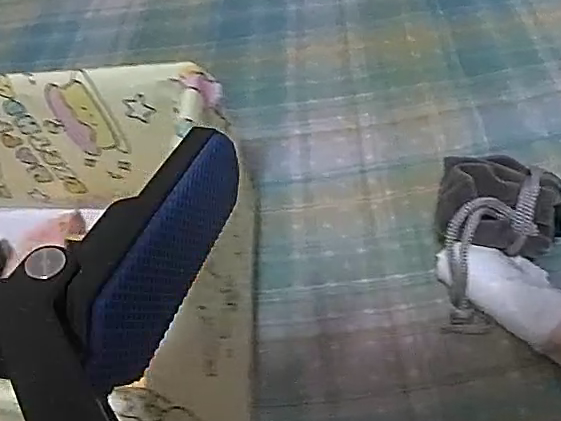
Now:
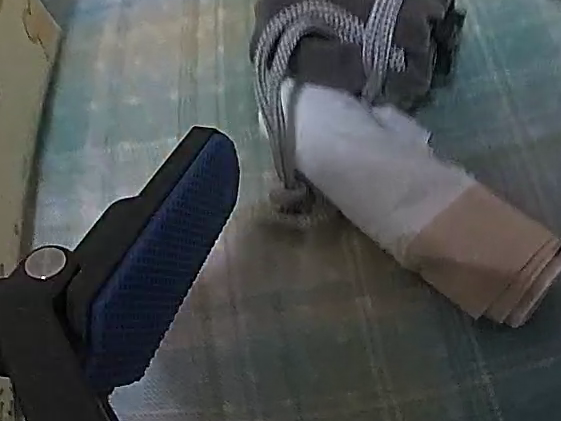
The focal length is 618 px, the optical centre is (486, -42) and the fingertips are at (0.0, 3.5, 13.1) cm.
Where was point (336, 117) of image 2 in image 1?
[491, 265]
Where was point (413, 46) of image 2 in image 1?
[542, 221]
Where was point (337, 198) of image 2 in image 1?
[495, 315]
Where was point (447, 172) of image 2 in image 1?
out of view
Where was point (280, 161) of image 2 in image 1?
[455, 294]
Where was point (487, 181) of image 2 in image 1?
out of view
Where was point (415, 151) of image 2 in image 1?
[541, 284]
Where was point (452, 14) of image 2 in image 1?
out of view
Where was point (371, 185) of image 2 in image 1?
[516, 306]
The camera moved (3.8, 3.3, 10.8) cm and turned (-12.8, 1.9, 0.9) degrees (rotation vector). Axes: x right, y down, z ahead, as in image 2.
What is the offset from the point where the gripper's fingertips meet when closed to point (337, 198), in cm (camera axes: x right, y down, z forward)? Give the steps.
Same point in image 1: (495, 315)
Lens distortion: too large to triangulate
Depth by eye ≈ 15.4 cm
Right of the camera ≈ -4.0 cm
Down from the camera ≈ 6.5 cm
From the fingertips = (right, down, depth) − fingertips = (-4.0, 6.5, 15.4) − (0.0, 3.5, 13.1) = (-4.0, 3.0, 2.3) cm
Would closing now pinch that exact spot? no
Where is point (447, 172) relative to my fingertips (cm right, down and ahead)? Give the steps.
Same point in image 1: out of view, so can't triangulate
Depth by eye ≈ 15.9 cm
Right of the camera ≈ -1.0 cm
Down from the camera ≈ 5.8 cm
From the fingertips = (right, down, depth) − fingertips = (-1.0, 5.8, 15.9) − (0.0, 3.5, 13.1) = (-1.0, 2.3, 2.8) cm
Would closing now pinch that exact spot? no
